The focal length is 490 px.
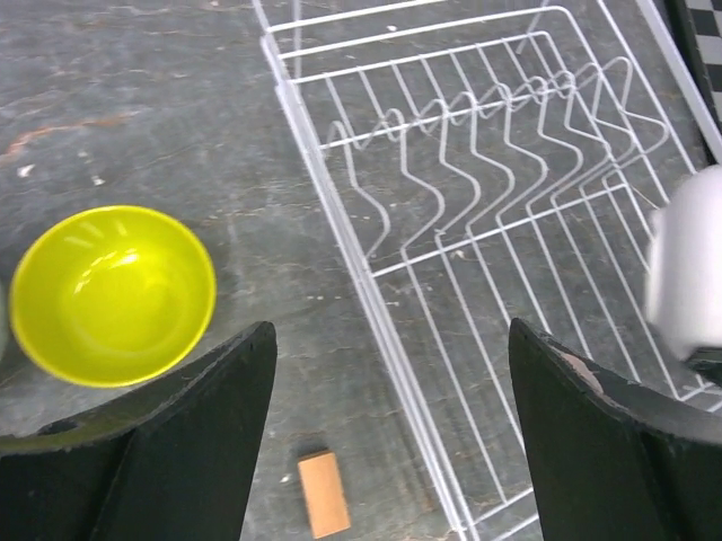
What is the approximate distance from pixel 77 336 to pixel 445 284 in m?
0.266

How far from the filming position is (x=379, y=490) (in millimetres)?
352

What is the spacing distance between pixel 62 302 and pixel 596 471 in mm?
343

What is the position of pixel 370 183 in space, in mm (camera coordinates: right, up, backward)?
(9, 74, -412)

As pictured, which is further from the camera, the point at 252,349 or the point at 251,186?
the point at 251,186

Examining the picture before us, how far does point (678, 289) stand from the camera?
207 millimetres

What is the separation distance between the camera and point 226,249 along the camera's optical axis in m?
0.376

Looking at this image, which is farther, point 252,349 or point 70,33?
point 70,33

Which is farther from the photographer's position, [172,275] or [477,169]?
[477,169]

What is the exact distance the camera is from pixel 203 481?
95mm

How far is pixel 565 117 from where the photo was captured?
0.466 metres

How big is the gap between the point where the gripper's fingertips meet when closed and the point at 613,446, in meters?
0.080

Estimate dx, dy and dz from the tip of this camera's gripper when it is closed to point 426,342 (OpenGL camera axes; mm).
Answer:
(44, -38, -238)

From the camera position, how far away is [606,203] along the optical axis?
1.486 feet

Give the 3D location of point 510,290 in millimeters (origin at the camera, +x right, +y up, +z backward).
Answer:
(129, -17, -411)

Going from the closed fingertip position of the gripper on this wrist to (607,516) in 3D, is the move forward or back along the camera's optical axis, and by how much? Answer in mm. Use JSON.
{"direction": "back", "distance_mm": 71}

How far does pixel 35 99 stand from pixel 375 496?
0.386 meters

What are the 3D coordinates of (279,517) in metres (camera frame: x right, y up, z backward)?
(-0.055, -0.170, -0.337)

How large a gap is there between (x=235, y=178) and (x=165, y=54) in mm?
121

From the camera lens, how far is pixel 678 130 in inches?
19.46

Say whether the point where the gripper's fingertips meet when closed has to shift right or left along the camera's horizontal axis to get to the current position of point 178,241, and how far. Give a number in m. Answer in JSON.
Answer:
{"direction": "left", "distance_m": 0.130}

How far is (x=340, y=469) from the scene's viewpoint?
35.1 centimetres

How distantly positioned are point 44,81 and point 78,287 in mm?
169

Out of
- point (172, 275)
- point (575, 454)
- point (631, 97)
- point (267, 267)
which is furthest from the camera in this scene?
point (631, 97)

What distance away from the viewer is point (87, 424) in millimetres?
80

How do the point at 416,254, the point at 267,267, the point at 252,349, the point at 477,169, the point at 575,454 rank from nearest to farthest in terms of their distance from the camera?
1. the point at 575,454
2. the point at 252,349
3. the point at 267,267
4. the point at 416,254
5. the point at 477,169

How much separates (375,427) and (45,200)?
28.9cm
